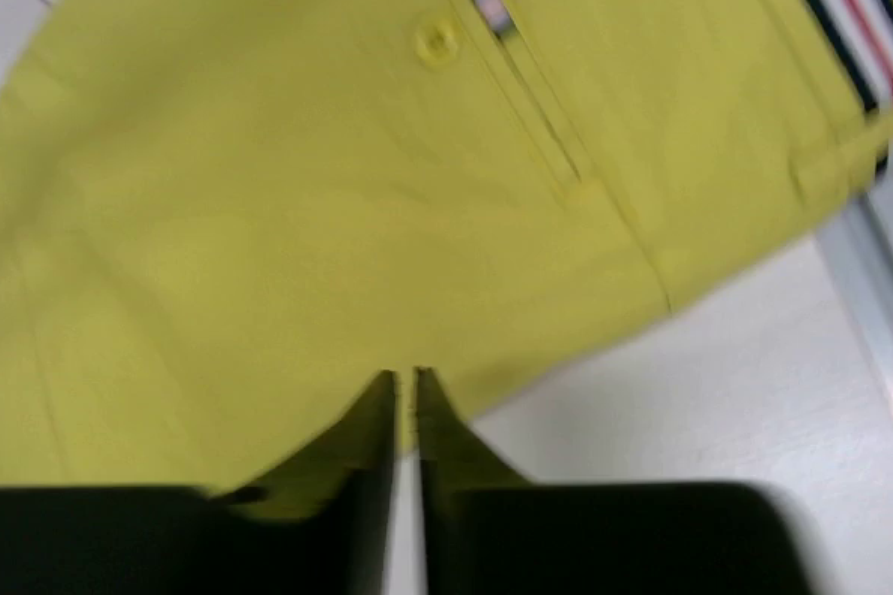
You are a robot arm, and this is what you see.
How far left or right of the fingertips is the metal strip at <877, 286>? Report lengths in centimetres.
right 16.1 cm

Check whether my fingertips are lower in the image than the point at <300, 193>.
yes

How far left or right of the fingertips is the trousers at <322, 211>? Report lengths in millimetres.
left 38 mm

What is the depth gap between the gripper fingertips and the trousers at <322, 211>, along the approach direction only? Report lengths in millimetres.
107 mm

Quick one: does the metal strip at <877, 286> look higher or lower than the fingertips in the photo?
higher

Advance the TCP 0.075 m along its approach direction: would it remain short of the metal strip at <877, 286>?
no

